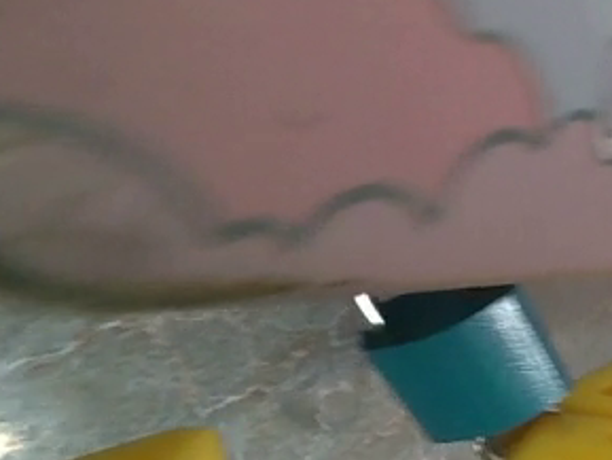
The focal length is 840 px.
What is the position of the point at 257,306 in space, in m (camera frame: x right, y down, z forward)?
(-0.008, 0.013, 0.153)

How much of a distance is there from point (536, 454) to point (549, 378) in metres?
0.015

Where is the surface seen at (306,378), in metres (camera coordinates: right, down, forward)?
(0.001, 0.029, 0.168)

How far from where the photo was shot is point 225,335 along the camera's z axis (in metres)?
0.150

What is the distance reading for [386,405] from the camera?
19.1 centimetres

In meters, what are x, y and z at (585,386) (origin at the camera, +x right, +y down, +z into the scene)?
(0.048, 0.027, 0.140)

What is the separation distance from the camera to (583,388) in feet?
0.459

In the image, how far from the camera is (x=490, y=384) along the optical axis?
12.3 cm

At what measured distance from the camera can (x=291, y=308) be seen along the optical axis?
16.0 cm

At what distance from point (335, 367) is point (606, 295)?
0.127 m

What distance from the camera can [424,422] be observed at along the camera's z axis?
5.18 inches

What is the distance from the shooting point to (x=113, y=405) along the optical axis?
0.138 metres

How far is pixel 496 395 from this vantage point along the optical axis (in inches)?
4.89

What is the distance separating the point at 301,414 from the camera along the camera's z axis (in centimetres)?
17.1
